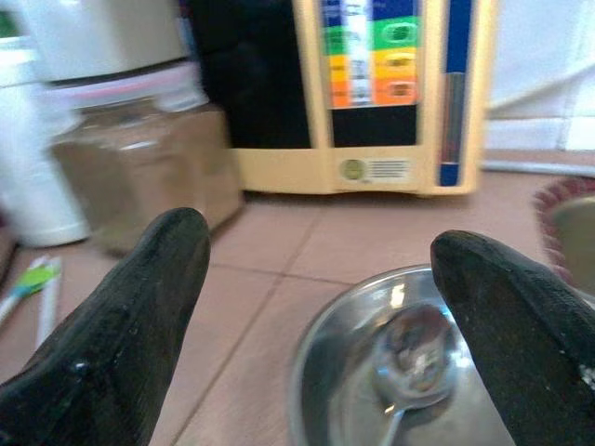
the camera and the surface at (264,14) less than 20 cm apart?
Nope.
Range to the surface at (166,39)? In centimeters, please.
The camera is 30.1 cm from the surface at (166,39).
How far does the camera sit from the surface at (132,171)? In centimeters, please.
The surface at (132,171) sits about 26.6 cm away.
